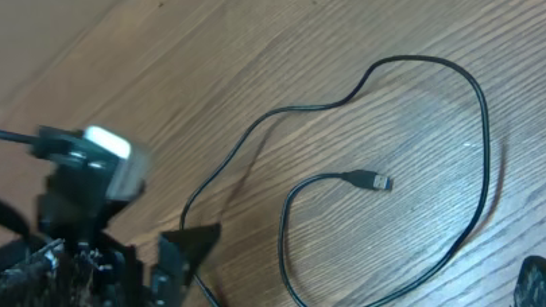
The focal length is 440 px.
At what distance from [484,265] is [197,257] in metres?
0.230

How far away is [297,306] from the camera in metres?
0.423

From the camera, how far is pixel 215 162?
0.514 metres

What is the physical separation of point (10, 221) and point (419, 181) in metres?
0.309

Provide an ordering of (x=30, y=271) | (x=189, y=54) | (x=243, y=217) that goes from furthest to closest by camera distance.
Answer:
(x=189, y=54)
(x=243, y=217)
(x=30, y=271)

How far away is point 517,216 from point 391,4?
0.784 ft

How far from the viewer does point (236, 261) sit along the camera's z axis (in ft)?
1.538

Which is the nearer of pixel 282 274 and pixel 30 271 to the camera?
pixel 30 271

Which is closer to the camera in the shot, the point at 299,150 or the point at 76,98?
the point at 299,150

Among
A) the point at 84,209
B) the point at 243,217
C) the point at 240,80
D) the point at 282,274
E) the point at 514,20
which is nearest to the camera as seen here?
the point at 84,209

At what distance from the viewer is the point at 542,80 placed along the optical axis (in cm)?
34.8

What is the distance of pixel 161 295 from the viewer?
12.64 inches

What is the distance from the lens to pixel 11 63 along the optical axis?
736 mm

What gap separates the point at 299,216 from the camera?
0.442 meters

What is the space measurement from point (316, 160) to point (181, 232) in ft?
0.548

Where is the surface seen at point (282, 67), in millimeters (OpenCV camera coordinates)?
(11, -98, 494)

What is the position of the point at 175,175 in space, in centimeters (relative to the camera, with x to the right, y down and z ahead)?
(-11.6, 2.6, 54.1)

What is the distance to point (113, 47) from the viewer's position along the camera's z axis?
66.8 cm

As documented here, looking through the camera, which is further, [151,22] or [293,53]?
[151,22]

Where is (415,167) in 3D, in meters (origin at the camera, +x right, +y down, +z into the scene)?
(0.130, 0.013, 0.391)

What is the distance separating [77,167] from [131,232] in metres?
0.277

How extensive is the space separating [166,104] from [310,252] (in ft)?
0.921

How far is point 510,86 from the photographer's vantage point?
361mm
